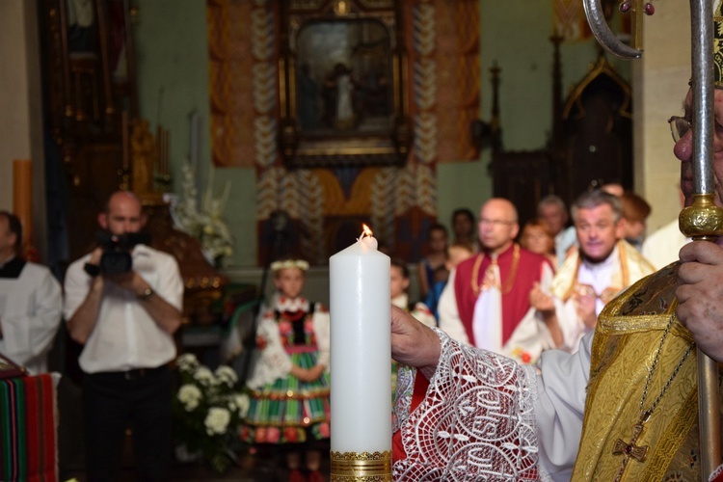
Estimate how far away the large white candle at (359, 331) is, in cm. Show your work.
Opposite edges: (360, 236), (363, 452)
Real span ≈ 25.3 cm
Span in pixels = √((363 − 360)² + (452 − 236)²) = 216 px
Focal length ≈ 1000 px
Distance = focal length × real span ÷ span in pixels = 1000 × 25.3 ÷ 216 = 117.1 cm
